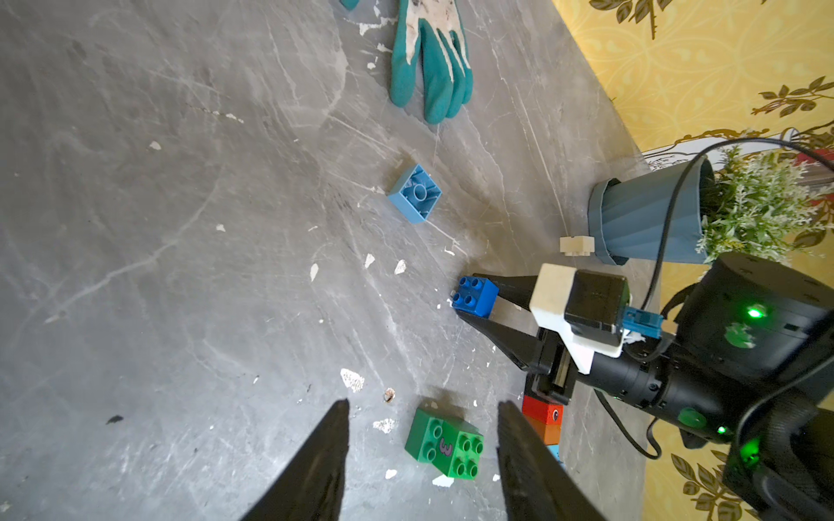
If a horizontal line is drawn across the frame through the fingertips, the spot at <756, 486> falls below it.
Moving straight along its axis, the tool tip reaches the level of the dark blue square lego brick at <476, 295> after 0.16m.
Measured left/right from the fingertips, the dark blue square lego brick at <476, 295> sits 0.05m right.
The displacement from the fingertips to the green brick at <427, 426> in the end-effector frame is 0.01m right, 0.13m down and 0.09m forward.
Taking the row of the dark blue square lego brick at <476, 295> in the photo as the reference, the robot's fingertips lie below it.
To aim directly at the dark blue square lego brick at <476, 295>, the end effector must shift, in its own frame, down.
